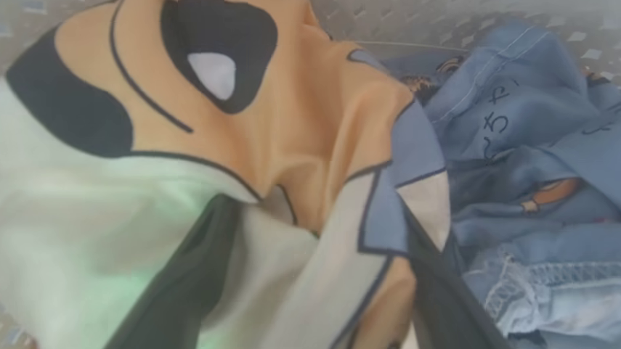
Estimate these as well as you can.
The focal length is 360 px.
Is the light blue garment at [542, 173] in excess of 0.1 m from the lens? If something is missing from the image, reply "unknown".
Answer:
Yes.
